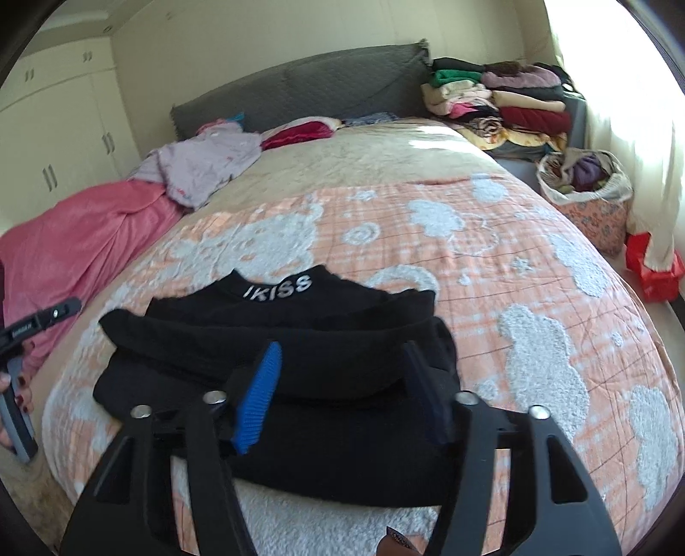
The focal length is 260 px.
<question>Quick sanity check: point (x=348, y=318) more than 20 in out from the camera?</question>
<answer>no</answer>
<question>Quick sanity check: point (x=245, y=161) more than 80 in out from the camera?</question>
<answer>no</answer>
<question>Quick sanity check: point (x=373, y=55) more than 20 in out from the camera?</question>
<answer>yes</answer>
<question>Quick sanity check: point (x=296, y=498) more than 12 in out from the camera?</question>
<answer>no</answer>
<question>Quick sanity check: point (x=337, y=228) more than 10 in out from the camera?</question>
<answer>yes</answer>
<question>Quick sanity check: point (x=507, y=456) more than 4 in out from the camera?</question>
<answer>yes</answer>
